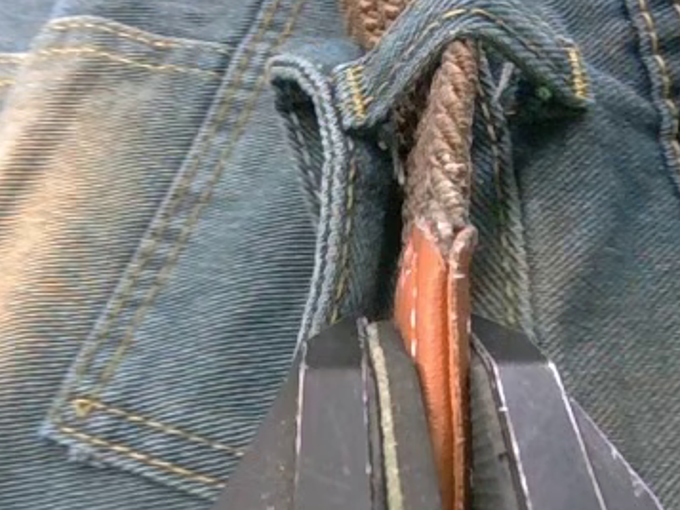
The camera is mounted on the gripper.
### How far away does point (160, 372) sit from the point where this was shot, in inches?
5.0 inches

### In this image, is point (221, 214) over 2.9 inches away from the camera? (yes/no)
yes

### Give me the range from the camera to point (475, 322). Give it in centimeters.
8.8 centimeters

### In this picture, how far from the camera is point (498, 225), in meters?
0.116 meters

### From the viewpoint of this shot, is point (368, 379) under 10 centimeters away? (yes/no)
yes

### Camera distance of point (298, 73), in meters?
0.113 meters

